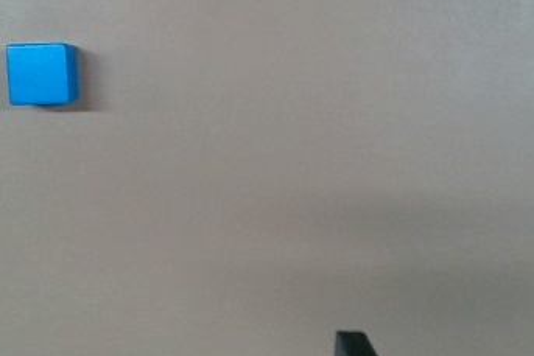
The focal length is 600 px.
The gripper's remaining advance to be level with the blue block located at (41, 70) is 0.336m.
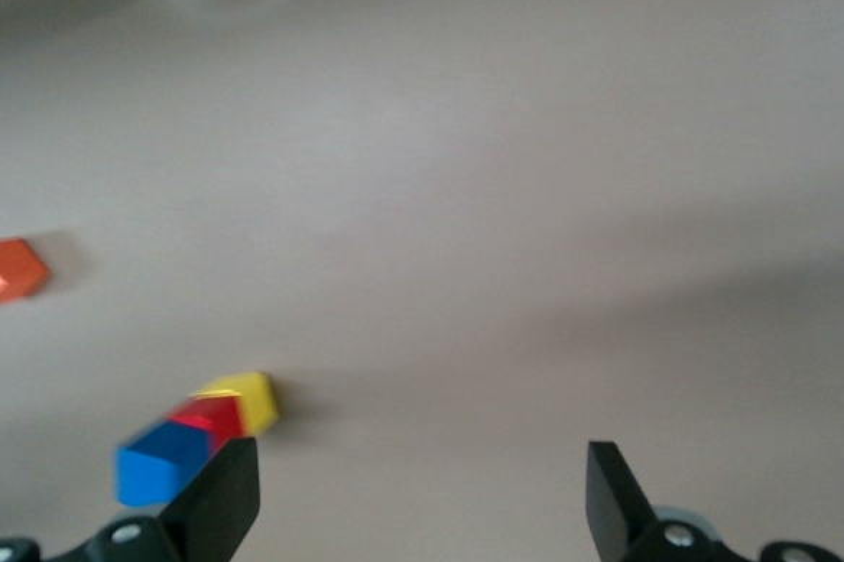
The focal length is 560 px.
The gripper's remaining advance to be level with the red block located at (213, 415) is 0.310m.
